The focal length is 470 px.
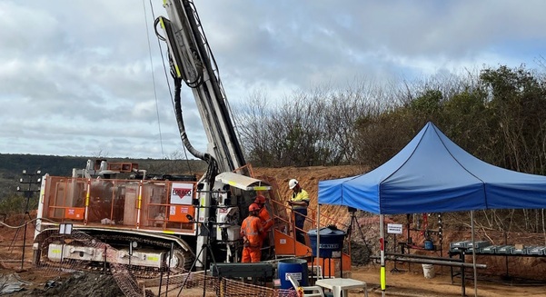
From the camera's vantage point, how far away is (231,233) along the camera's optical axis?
10375mm

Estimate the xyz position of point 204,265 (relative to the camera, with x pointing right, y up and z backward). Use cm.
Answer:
(-149, -256, -1037)

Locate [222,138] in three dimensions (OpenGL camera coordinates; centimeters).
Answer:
(-123, 24, -1152)

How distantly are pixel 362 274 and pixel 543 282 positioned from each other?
428cm

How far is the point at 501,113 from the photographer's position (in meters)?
16.0

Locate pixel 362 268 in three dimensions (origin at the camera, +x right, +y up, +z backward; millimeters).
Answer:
(2599, -3465, -13711)

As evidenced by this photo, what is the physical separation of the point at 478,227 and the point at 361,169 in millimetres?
6326

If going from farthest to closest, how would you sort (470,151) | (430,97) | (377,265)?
(430,97) → (470,151) → (377,265)

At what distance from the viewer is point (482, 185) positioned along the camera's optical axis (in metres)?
7.23

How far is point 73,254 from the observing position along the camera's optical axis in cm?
1168

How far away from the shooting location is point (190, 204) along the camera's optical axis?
36.0ft

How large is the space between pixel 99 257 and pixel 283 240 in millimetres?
4642

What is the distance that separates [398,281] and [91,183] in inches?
309

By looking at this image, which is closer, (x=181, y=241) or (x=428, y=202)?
(x=428, y=202)

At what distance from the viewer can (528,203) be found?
724 cm

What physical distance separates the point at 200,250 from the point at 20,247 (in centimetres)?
1092

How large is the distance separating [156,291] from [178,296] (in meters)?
0.96

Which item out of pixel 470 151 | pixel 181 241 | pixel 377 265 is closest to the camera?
pixel 181 241

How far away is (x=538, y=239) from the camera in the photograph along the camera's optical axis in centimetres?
1293

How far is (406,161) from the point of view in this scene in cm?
842

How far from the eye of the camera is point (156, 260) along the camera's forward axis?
11266mm

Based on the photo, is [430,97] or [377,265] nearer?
[377,265]

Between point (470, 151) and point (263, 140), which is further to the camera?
point (263, 140)
